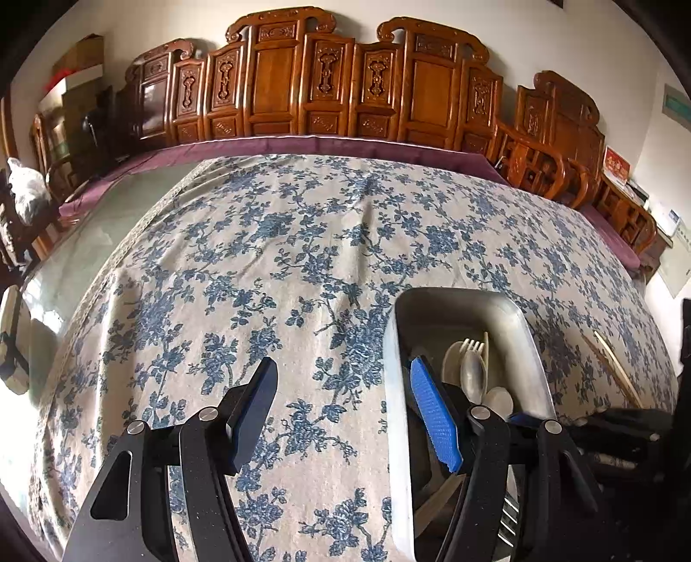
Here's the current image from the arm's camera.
the spot at pixel (499,151) observed depth:
91.2 cm
the spot at pixel (387,221)/the spot at pixel (265,82) farther from lens:
the spot at pixel (265,82)
the spot at pixel (524,111) camera distance:
83.4 cm
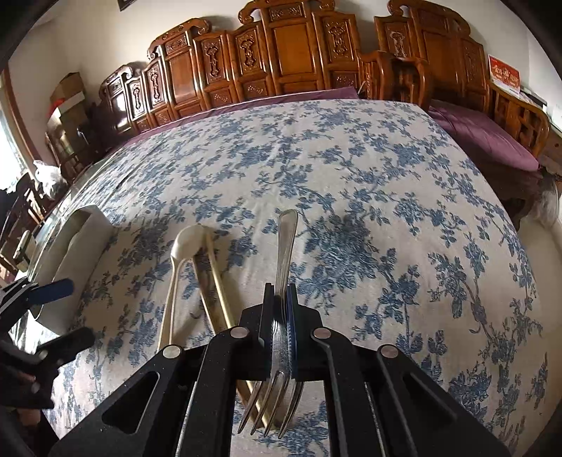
the spot at pixel (398,246) observed depth:
16.7 cm
the spot at pixel (173,290)/the spot at pixel (380,181) farther from lens:
the spot at pixel (380,181)
the spot at pixel (144,155) camera distance:
47.2 cm
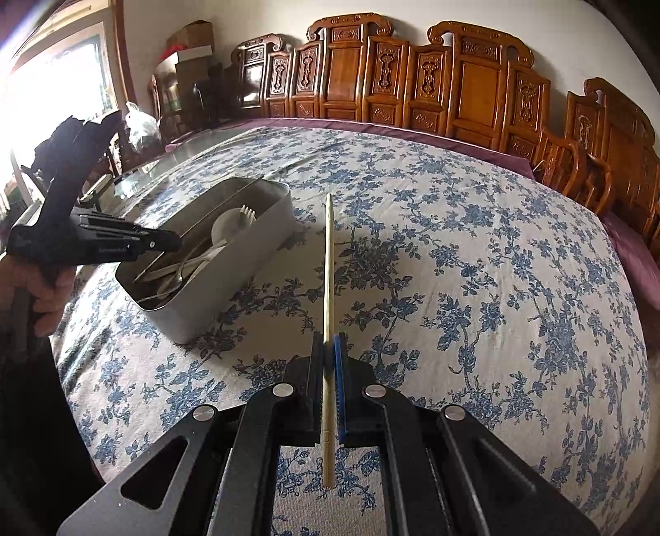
the spot at pixel (492,375) observed depth:
16.4 cm
the spot at pixel (483,322)/the spot at pixel (282,145) farther from lens:
the spot at pixel (282,145)
the spot at pixel (225,166) camera distance:
49.4 cm
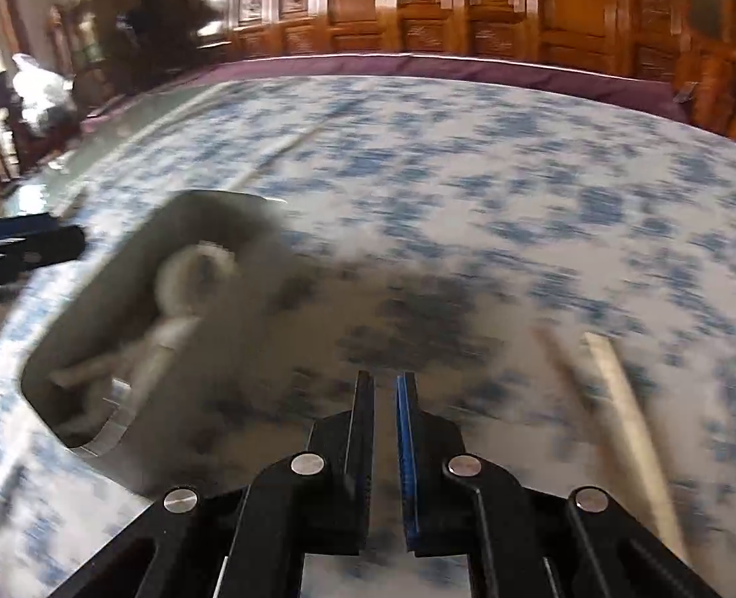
the spot at pixel (235,15) observed depth:
128.6 cm
the spot at pixel (282,250)/the spot at pixel (216,215) farther from lens:
the spot at pixel (216,215)
the spot at pixel (325,532) camera distance:
6.8 cm
